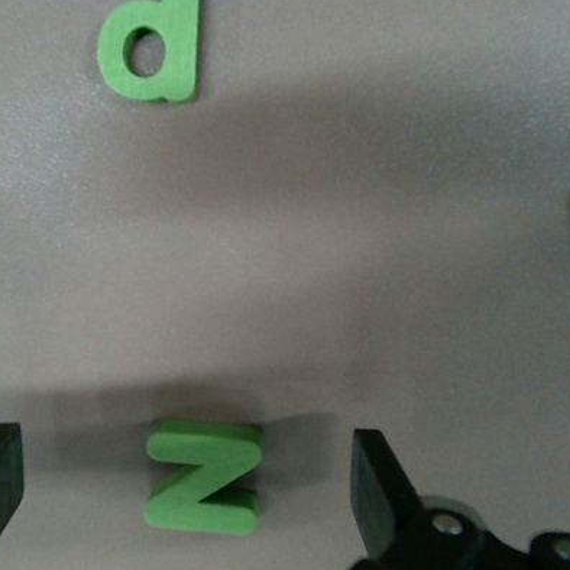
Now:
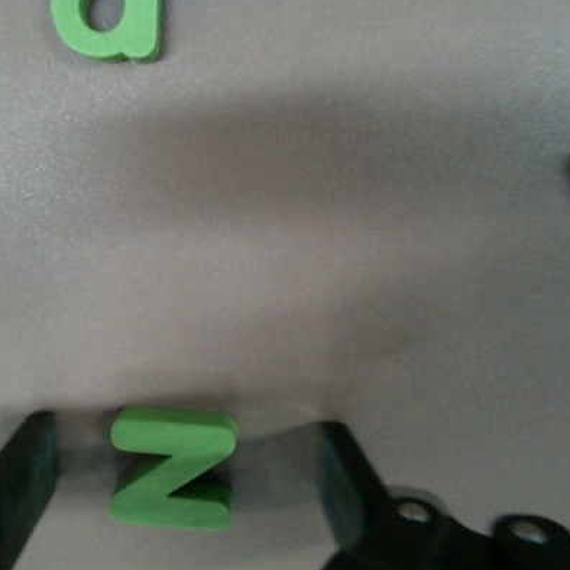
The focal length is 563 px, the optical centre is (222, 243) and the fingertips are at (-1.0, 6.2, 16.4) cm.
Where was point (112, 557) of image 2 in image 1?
[145, 557]
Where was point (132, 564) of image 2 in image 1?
[163, 564]
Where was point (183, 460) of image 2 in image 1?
[214, 470]
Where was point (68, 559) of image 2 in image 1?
[103, 558]
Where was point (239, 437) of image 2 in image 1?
[264, 447]
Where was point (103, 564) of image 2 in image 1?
[136, 564]
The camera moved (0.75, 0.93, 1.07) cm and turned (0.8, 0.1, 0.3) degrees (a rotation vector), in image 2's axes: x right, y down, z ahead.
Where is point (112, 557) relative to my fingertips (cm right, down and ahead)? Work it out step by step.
Same point in image 1: (145, 557)
Lens distortion: small
Without the rotation = (145, 557) rotated by (-0.8, -0.1, -0.3) degrees = (145, 568)
Parallax in x = 145 − 112 = 33 px
Pixels from centre = 145 − 222 = -77 px
Depth = (focal length × move right − pixels from centre × move ahead) / parallax = (563 × 0.75 − (-77) × 1.07) / 33 = (422.25 − (-82.39)) / 33 = 504.64 / 33 = 15.3 cm
Right of the camera = (x − centre x) × depth / focal length = (112 − 222) × 15.3 / 563 = -3.0 cm
Down from the camera = (y − centre y) × depth / focal length = (557 − 243) × 15.3 / 563 = 8.5 cm
Offset = (right, down, depth) − fingertips = (-3.0, 8.5, 15.3) − (-1.0, 6.2, 16.4) = (-2.0, 2.3, -1.1) cm
Between the fingers? no
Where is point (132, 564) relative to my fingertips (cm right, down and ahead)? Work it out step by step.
Same point in image 1: (163, 564)
Lens distortion: small
Without the rotation = (163, 564) rotated by (-0.8, -0.1, -0.3) degrees = (163, 575)
Parallax in x = 163 − 132 = 31 px
Pixels from centre = 163 − 222 = -59 px
Depth = (focal length × move right − pixels from centre × move ahead) / parallax = (563 × 0.75 − (-59) × 1.07) / 31 = (422.25 − (-63.13)) / 31 = 485.38 / 31 = 15.7 cm
Right of the camera = (x − centre x) × depth / focal length = (132 − 222) × 15.7 / 563 = -2.5 cm
Down from the camera = (y − centre y) × depth / focal length = (564 − 243) × 15.7 / 563 = 9.0 cm
Offset = (right, down, depth) − fingertips = (-2.5, 9.0, 15.7) − (-1.0, 6.2, 16.4) = (-1.5, 2.8, -0.7) cm
Between the fingers? no
